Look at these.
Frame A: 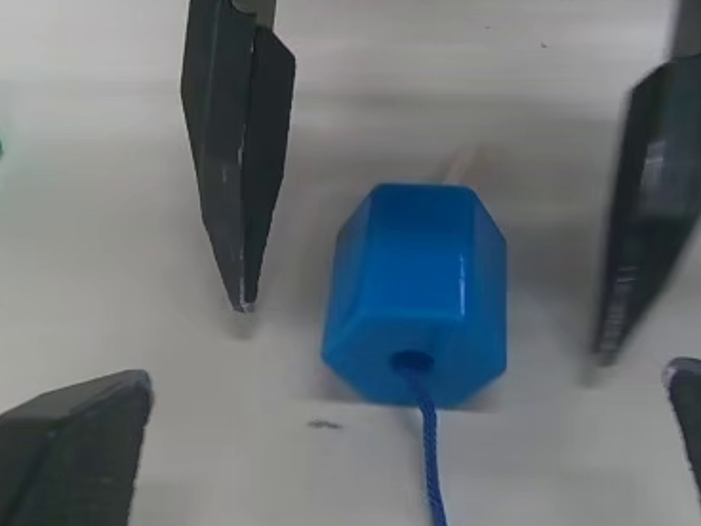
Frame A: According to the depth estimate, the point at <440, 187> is 13.5 centimetres from the camera.
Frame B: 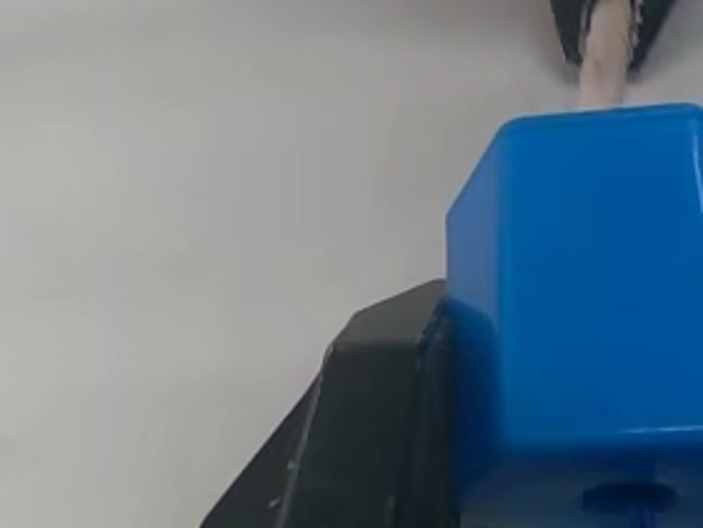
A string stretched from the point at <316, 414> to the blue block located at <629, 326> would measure 2.4 centimetres.
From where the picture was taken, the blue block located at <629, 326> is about 7.4 centimetres away.
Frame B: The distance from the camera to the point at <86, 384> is 11.4 centimetres.
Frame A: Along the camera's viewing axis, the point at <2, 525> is 5.9 centimetres out.
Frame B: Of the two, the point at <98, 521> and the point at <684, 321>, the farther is the point at <98, 521>.
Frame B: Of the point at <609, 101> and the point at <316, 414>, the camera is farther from the point at <609, 101>.
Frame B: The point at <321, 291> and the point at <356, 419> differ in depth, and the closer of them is the point at <356, 419>.
